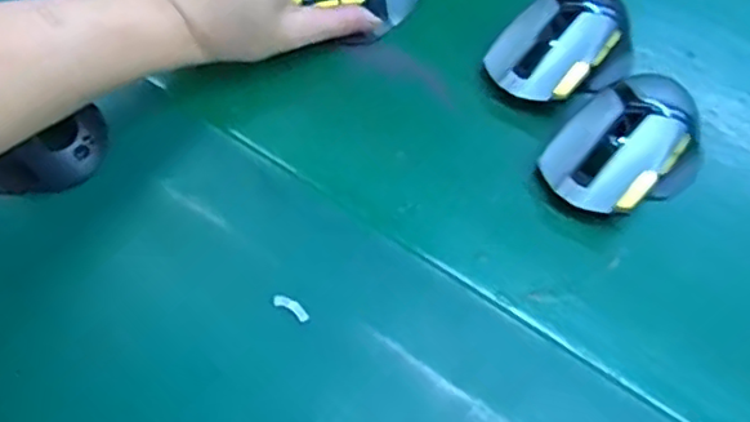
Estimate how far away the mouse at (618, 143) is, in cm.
43.6
